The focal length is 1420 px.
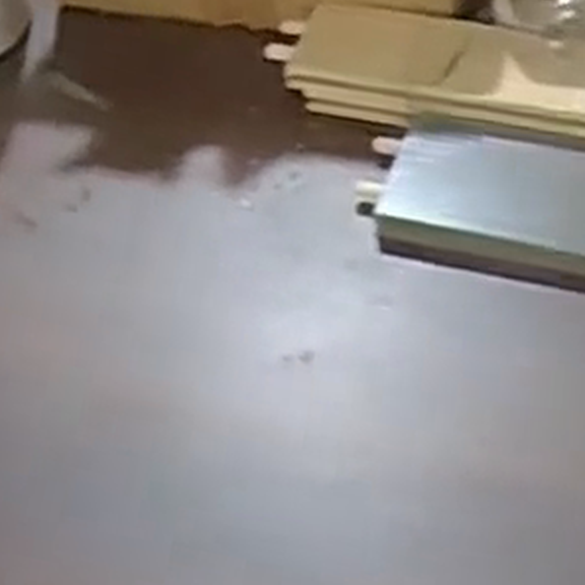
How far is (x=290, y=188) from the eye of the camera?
0.700 metres

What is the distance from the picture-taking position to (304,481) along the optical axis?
605mm

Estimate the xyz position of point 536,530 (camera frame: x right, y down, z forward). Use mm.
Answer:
(100, 97, 588)

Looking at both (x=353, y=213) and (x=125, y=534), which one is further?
(x=353, y=213)

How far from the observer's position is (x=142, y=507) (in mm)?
597

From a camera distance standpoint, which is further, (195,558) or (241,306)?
(241,306)

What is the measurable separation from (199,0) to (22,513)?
0.310 meters

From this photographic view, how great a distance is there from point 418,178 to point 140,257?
5.43 inches

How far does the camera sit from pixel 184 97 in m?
0.750

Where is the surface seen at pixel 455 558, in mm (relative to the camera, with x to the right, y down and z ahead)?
(66, 107, 585)

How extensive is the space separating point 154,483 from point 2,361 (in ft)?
0.315

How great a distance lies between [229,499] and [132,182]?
18.9 cm

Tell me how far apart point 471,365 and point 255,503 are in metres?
0.115

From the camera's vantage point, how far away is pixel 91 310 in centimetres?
65.4

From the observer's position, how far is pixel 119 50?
0.785 m

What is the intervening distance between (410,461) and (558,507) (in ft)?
0.210

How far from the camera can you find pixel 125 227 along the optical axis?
692 millimetres

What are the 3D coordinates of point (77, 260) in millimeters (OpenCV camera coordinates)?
(-101, -15, 677)

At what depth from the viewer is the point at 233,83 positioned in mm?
752

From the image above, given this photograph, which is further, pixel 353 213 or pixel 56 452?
pixel 353 213

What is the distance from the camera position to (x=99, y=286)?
0.663 meters
